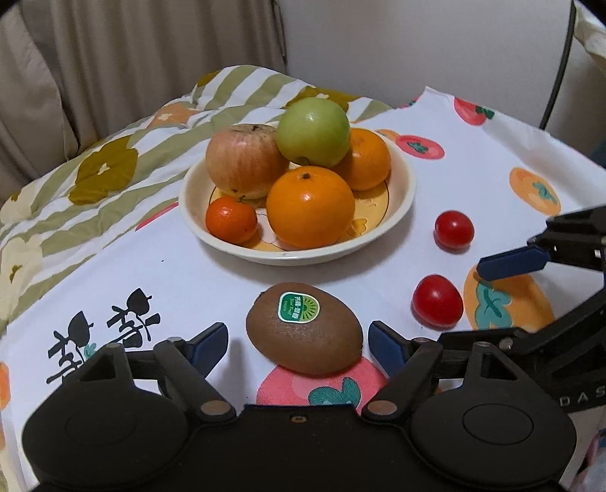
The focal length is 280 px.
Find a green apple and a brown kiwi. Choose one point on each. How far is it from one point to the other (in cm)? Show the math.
Green apple: at (312, 134), depth ≈ 17.9 cm
Brown kiwi: at (318, 339), depth ≈ 13.7 cm
Difference across the image ≈ 12.6 cm
Depth difference = 17.9 - 13.7 = 4.2 cm
Straight-line distance = √(difference across the image² + depth difference²) = √(12.6² + 4.2²) = 13.3 cm
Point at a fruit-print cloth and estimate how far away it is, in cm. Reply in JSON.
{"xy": [480, 163], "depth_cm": 28.1}
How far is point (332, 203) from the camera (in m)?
0.18
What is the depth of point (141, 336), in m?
0.18
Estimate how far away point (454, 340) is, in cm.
12.9
